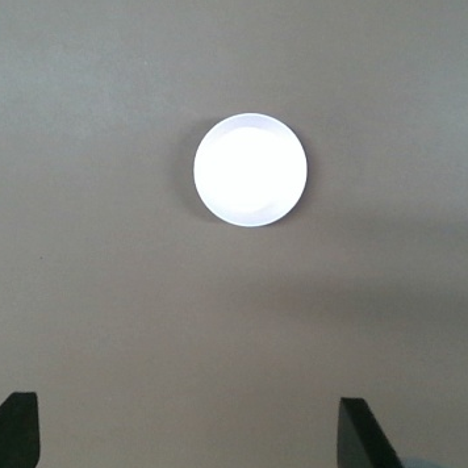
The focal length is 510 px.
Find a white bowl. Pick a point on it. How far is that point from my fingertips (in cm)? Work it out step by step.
Where the fingertips would meet: pixel (189, 427), depth ≈ 16.4 cm
White bowl: pixel (250, 170), depth ≈ 57.4 cm
Ahead = object depth - fingertip depth = 57.4 - 16.4 = 41.0 cm
Right of the fingertips ≈ 4.3 cm
Down from the fingertips ≈ -13.4 cm
Distance = sqrt(ahead^2 + right^2 + down^2) = sqrt(41.0^2 + 4.3^2 + (-13.4)^2) = 43.3 cm
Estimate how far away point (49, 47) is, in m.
0.57
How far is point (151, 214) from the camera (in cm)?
59.5
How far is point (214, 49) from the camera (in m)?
0.56
